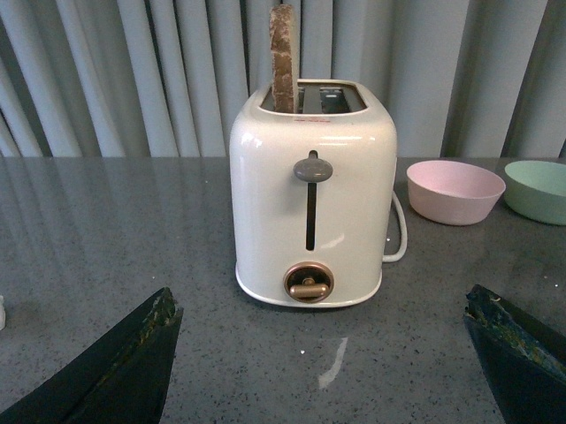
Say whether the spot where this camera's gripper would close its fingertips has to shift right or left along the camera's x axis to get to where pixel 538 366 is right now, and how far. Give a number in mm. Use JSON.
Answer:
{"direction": "right", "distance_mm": 45}

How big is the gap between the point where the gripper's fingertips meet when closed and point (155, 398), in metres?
0.05

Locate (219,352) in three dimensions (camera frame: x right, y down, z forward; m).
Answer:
(-0.047, 0.102, 0.265)

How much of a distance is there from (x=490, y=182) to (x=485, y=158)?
0.23 m

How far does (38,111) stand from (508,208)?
29.86 inches

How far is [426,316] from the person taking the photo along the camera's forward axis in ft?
0.97

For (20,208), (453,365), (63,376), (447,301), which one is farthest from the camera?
(20,208)

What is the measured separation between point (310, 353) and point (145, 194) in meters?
0.35

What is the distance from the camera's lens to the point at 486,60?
556 millimetres

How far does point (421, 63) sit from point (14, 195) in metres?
0.64

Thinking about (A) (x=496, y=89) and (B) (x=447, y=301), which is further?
(A) (x=496, y=89)

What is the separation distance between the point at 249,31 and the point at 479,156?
45.7cm

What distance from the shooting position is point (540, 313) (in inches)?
11.91

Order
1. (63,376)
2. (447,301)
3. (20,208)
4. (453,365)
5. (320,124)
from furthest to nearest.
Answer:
(20,208)
(447,301)
(453,365)
(320,124)
(63,376)

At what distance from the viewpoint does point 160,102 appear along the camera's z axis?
59.0 centimetres

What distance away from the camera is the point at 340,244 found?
0.26m

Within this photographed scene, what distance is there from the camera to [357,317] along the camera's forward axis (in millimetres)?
297

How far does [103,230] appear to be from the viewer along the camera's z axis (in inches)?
16.67

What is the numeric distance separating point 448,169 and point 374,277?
0.28m

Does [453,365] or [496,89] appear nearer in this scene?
[453,365]

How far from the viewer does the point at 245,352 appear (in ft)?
0.87

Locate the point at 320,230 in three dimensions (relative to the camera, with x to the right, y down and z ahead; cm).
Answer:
(2.7, 0.9, 25.0)

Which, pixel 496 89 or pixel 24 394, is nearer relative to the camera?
pixel 24 394

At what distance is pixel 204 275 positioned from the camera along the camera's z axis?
0.35 metres

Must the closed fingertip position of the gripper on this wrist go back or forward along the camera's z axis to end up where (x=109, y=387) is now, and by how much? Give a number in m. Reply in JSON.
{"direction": "back", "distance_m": 0.035}

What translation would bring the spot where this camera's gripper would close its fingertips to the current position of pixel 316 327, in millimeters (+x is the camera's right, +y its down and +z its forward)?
(18, 68, 185)

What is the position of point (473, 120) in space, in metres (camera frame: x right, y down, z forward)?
(0.332, -0.169, 0.610)
